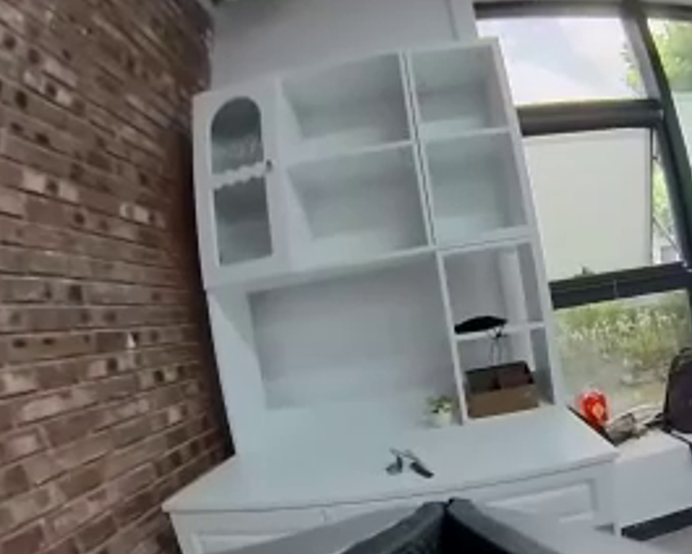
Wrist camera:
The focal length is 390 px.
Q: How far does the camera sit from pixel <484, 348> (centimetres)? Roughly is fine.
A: 130
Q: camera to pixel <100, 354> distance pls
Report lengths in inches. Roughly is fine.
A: 36
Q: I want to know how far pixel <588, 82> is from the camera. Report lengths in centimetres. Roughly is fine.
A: 160
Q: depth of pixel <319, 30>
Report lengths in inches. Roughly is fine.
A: 61
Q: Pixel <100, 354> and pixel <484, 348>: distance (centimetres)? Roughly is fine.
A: 115
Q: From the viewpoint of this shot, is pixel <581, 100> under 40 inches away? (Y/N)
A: N
